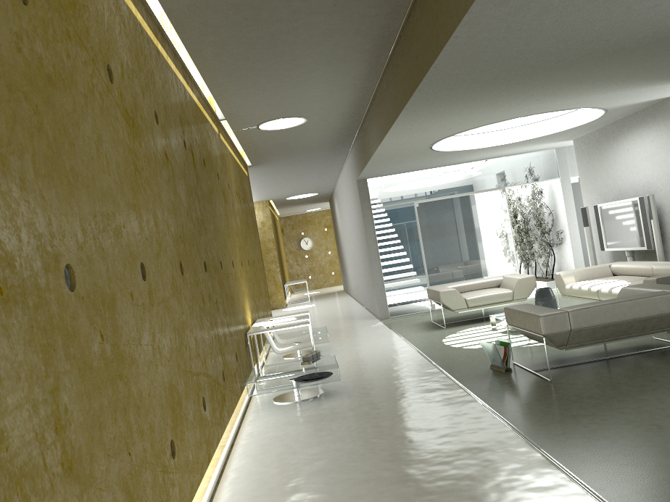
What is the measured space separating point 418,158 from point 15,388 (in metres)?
9.34

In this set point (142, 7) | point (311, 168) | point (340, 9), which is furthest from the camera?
point (311, 168)

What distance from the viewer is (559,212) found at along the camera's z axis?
504 inches

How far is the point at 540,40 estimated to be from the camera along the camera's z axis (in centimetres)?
481

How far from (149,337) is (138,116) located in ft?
4.42

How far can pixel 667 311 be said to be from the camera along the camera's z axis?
5.52 metres

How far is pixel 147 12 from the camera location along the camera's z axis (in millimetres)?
4511

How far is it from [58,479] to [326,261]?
25.5m

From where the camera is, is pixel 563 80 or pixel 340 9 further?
pixel 563 80

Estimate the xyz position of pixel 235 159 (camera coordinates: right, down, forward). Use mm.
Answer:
(-1534, -1416, 9884)

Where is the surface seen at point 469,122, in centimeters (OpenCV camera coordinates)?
(165, -158, 794)

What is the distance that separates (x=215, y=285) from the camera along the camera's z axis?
559cm

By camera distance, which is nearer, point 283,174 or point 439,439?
point 439,439

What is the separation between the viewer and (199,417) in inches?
156

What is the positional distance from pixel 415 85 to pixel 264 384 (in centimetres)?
329

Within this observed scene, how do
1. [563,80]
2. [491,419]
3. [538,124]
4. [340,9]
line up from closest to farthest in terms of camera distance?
[491,419] < [340,9] < [563,80] < [538,124]

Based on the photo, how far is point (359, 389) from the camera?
21.1ft

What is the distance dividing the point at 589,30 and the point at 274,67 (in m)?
2.95

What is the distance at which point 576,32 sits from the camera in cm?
476

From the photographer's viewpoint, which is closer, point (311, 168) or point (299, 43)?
point (299, 43)

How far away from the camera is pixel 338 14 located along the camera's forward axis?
17.2 ft

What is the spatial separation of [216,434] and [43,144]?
111 inches

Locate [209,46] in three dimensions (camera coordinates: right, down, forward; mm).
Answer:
(-1073, -1743, 5485)
